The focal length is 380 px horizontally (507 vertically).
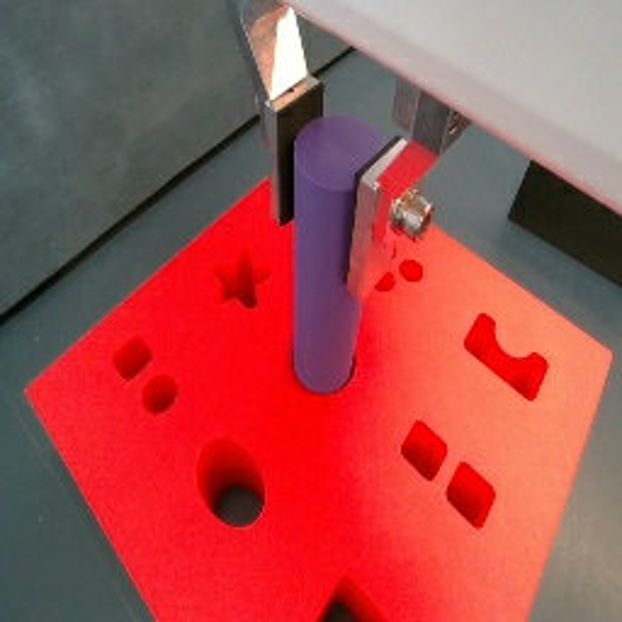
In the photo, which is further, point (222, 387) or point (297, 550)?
point (222, 387)

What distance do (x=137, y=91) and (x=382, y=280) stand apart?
248 mm

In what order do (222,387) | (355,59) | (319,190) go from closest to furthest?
(319,190), (222,387), (355,59)

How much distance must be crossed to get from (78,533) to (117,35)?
0.957 feet

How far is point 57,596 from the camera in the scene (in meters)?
0.195

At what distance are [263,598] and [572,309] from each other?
0.280m

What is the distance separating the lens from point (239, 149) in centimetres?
37.6

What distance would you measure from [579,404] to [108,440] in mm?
240

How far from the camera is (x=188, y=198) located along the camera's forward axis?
342 millimetres

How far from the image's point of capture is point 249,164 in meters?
0.366

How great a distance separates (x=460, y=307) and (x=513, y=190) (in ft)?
0.627

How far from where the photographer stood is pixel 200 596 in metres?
0.154

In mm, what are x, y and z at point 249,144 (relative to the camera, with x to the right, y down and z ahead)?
(-55, -127, 381)

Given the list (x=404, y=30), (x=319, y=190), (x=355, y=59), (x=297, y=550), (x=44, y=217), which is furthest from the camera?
(x=355, y=59)

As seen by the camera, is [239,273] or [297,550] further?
[239,273]

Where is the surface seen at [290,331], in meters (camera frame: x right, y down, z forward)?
(-0.008, 0.008, 0.216)

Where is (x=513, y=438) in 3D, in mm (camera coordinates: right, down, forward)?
(105, 47, 188)

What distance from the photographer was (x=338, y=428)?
7.45 inches

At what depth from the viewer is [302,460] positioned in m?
0.181

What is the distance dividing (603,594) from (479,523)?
0.089 metres

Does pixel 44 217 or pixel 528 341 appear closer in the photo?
pixel 528 341

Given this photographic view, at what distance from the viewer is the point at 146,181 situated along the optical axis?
0.330 m

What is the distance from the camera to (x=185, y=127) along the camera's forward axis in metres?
0.351
